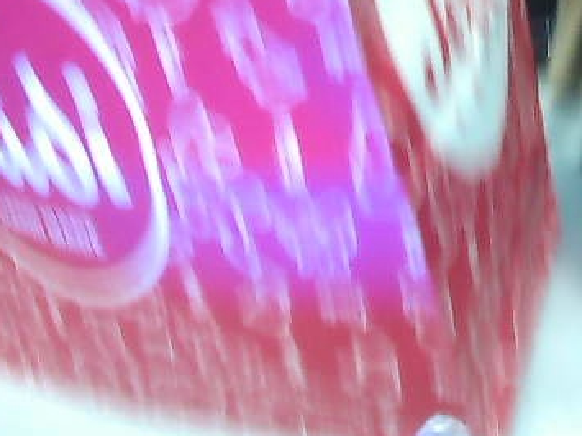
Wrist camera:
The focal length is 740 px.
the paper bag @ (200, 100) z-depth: 18 cm.
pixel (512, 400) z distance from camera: 24 cm.
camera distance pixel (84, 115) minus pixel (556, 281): -6 cm.
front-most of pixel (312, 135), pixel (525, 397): Pixel (312, 135).
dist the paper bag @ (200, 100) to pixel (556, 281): 16 cm.
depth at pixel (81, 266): 25 cm.
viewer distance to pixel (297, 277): 20 cm.
